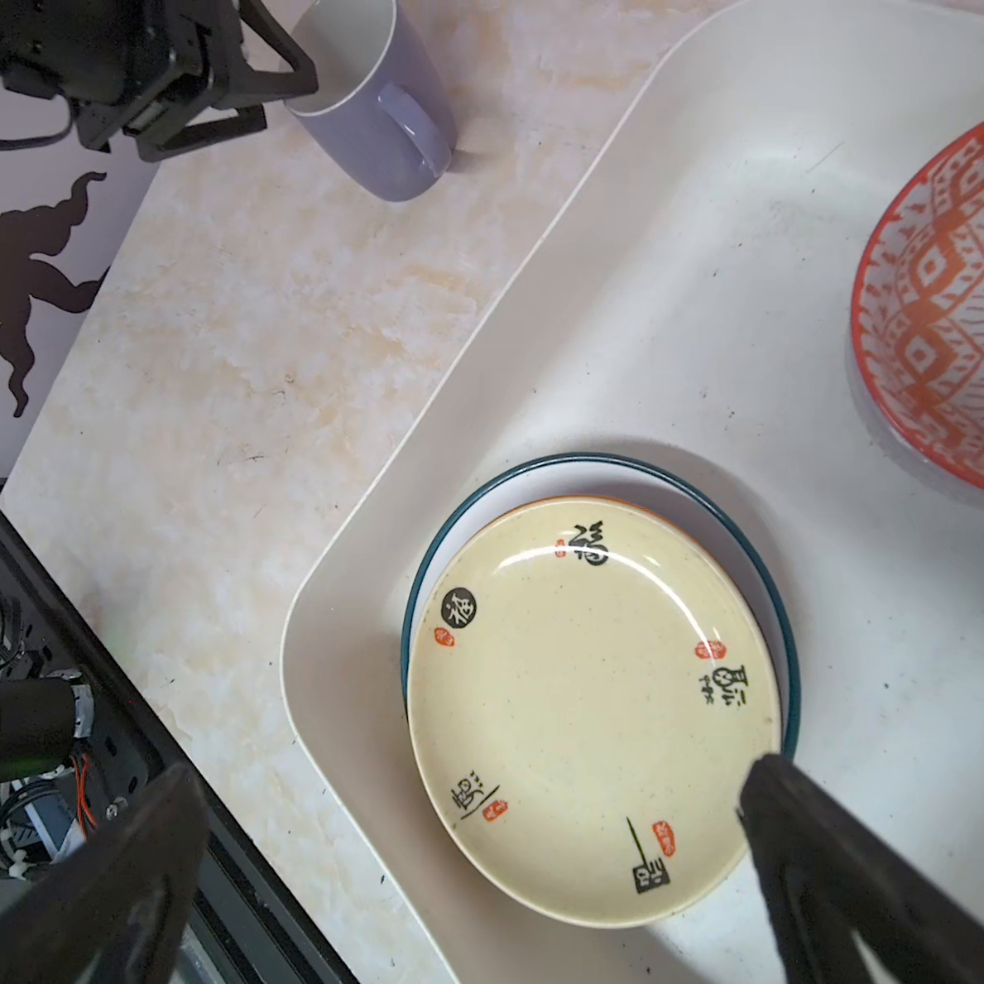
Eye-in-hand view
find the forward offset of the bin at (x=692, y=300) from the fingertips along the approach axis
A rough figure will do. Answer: About 0.23 m.
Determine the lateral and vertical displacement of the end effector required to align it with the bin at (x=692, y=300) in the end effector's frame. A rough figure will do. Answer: Right 0.12 m, up 0.03 m.
